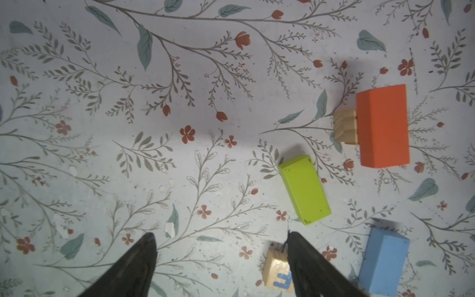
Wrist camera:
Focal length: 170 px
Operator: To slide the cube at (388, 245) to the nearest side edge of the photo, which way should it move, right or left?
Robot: Right.
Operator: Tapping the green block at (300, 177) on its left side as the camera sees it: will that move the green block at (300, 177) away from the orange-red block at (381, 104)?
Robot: No.
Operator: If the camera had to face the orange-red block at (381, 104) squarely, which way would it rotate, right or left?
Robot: Right.
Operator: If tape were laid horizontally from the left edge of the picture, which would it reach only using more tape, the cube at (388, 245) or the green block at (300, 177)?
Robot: The cube.
